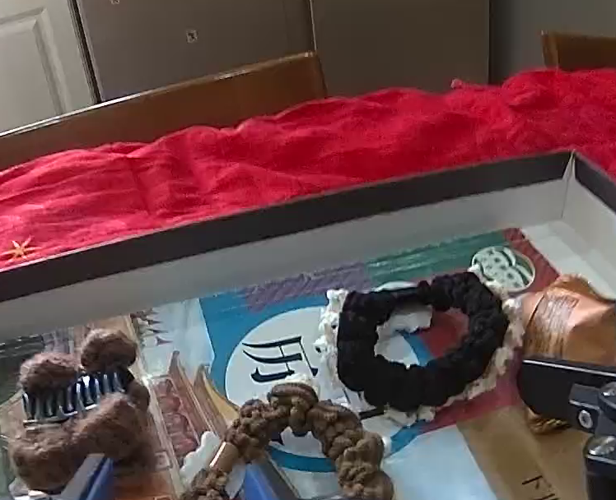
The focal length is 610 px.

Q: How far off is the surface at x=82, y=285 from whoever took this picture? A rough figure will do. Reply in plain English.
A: Around 24cm.
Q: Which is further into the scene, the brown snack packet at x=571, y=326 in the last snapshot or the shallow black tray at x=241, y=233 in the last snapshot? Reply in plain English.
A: That's the shallow black tray.
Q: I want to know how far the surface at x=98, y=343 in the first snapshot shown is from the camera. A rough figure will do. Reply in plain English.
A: I'd say 19cm.
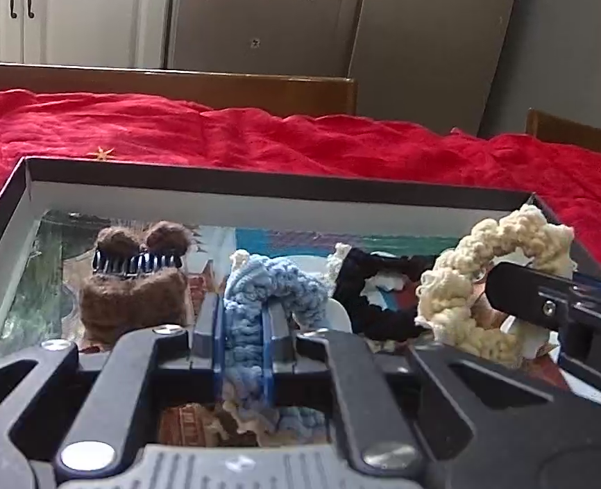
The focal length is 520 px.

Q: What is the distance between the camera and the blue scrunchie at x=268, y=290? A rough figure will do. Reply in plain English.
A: It's 15cm away.
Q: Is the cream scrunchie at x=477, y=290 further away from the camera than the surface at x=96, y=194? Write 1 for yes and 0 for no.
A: 0
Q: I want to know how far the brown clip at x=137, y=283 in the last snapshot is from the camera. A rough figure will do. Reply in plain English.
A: 19cm.
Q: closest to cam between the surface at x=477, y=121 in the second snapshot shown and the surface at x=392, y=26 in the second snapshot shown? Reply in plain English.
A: The surface at x=392, y=26 in the second snapshot shown is closest.
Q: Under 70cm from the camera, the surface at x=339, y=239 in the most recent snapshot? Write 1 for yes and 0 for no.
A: 1
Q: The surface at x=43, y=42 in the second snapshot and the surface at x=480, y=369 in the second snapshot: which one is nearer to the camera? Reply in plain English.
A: The surface at x=480, y=369 in the second snapshot is in front.
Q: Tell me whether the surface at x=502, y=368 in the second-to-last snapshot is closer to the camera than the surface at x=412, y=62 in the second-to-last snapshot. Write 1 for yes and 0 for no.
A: 1
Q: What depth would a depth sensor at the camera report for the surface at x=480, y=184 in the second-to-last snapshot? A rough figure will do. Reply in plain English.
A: It's roughly 28cm from the lens.
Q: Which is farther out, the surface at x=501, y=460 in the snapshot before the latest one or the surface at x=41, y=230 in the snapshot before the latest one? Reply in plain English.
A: Farther: the surface at x=41, y=230 in the snapshot before the latest one
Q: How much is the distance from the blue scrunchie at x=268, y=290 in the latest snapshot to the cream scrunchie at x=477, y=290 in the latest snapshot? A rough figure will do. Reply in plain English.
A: I'd say 9cm.
